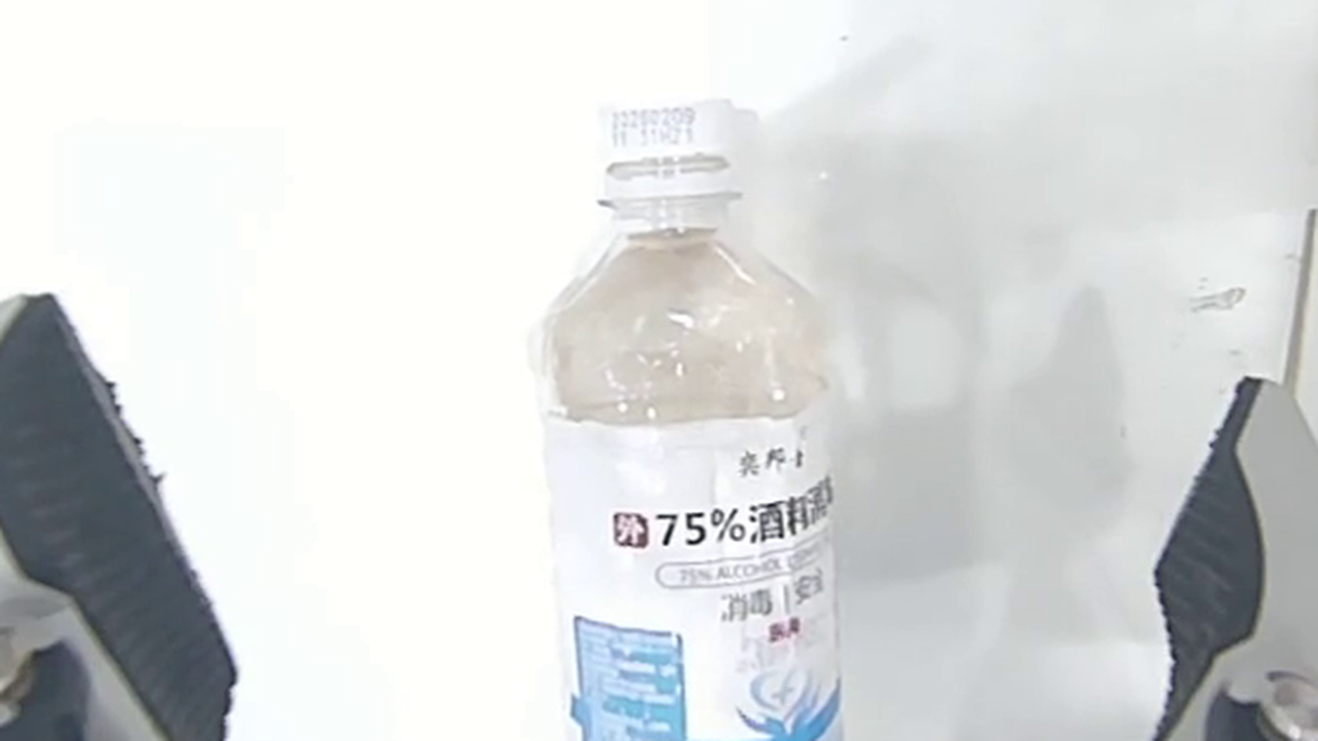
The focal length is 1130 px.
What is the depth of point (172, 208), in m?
0.284
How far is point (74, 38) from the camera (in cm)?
27.5
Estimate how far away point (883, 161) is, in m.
0.273
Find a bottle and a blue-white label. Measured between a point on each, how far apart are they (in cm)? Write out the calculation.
Bottle: pixel (681, 363), depth ≈ 21.5 cm
Blue-white label: pixel (693, 544), depth ≈ 21.5 cm
Offset across the image ≈ 3.5 cm
Depth offset = 21.5 − 21.5 = 0.0 cm
Distance = √(offset across the image² + depth offset²) = √(3.5² + 0.0²) = 3.5 cm
